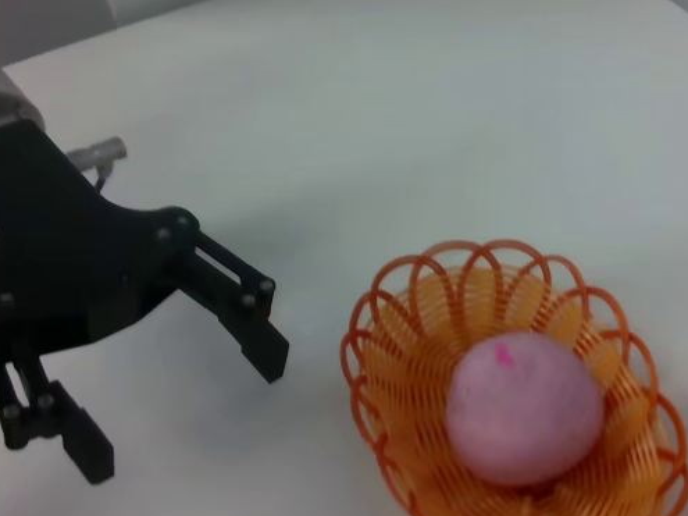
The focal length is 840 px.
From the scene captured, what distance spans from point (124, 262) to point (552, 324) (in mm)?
208

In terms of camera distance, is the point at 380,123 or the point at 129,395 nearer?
the point at 129,395

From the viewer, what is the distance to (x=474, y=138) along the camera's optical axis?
556 millimetres

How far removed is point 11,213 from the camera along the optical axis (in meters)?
0.300

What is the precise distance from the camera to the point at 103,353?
0.472 metres

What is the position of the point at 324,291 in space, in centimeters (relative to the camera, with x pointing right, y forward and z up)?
(-1.1, 47.6, -1.9)

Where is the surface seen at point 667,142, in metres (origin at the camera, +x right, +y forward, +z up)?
(0.201, 0.516, 0.072)

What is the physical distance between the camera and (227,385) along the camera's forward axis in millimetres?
439

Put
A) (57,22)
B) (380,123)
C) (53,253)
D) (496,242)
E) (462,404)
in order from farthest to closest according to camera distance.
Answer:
(57,22) > (380,123) > (496,242) > (462,404) > (53,253)

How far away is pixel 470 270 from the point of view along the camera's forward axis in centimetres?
42.7

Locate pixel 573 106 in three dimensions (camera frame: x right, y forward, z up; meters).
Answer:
(0.154, 0.561, 0.102)

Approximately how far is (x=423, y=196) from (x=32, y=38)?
2.353ft

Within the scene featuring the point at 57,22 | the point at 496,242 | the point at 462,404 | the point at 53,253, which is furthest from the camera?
the point at 57,22

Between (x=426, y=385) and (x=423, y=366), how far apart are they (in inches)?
0.43

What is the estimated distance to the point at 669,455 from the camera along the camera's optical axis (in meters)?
0.324

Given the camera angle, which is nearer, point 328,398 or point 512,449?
point 512,449

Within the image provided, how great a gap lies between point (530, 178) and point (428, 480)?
22.5cm

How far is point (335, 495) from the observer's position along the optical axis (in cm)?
38.0

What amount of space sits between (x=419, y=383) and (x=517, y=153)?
19.5 centimetres

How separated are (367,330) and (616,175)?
19.8 centimetres

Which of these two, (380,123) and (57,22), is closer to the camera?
(380,123)

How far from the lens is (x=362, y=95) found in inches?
24.23

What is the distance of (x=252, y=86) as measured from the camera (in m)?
0.649
